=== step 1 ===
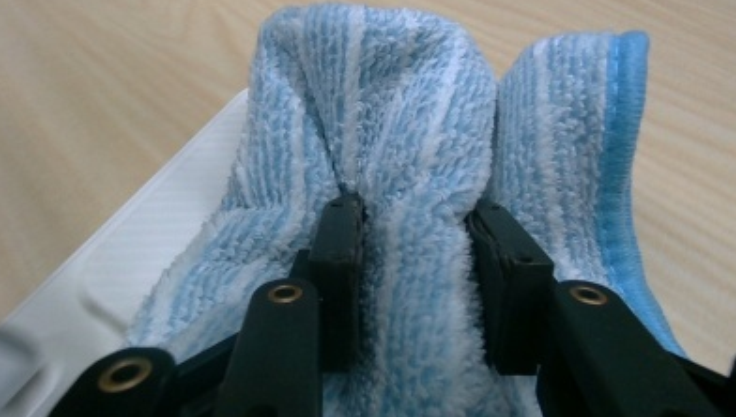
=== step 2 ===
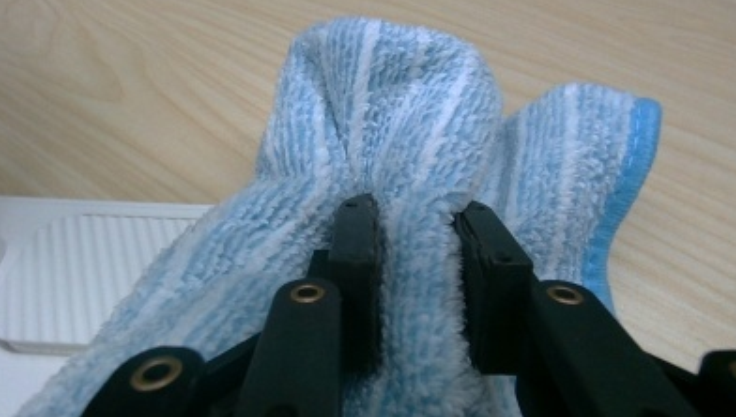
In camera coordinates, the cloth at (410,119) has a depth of 9.9 centimeters.
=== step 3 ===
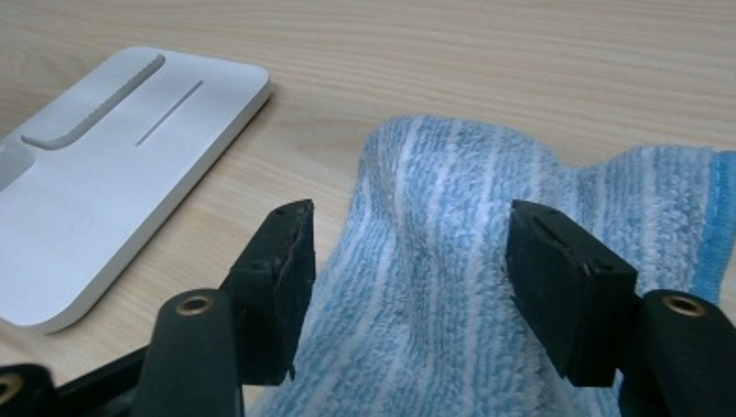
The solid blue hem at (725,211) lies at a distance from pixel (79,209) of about 25.4 centimeters.
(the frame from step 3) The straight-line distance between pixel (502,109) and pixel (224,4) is 25.9 centimeters.
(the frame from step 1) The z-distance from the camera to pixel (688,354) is 11.2 centimeters.
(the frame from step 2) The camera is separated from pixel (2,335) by 12.3 centimeters.
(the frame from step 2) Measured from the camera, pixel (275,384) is 5.1 centimeters away.
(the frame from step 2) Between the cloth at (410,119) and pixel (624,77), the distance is 13.9 centimeters.
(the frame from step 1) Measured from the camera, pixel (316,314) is 6.3 centimeters away.
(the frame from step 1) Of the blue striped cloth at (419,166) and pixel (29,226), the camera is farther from pixel (29,226).
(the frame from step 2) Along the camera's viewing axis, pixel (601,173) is 9.8 centimeters out.
